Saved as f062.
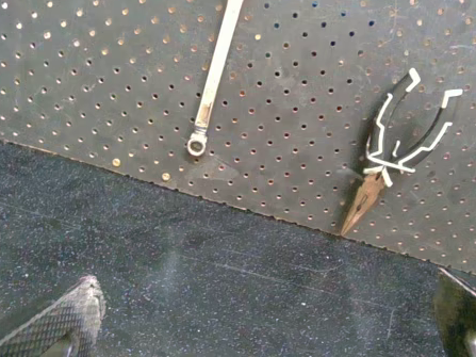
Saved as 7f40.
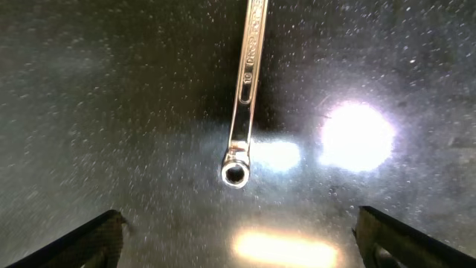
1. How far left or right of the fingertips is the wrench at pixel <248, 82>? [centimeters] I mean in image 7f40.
Approximately 0.4 centimetres right.
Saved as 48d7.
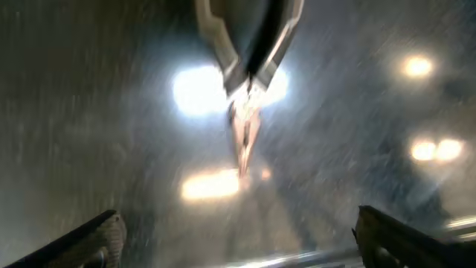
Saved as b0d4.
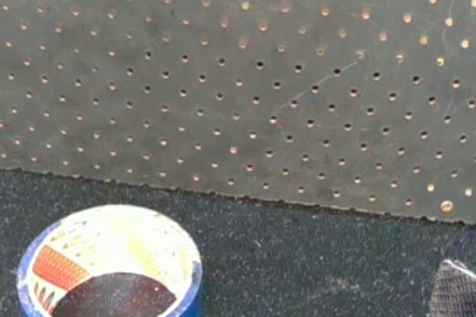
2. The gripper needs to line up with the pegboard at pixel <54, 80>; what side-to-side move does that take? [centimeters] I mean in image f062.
About 21.3 centimetres left, I think.
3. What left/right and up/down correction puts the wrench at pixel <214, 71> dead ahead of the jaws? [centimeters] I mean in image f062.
Jog 5.6 centimetres left and 1.1 centimetres up.
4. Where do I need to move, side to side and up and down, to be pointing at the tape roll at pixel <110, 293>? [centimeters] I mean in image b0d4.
I'd say 6.2 centimetres left and 15.0 centimetres down.
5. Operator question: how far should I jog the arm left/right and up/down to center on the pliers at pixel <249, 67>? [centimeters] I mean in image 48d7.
I'd say 0.5 centimetres right and 4.3 centimetres up.
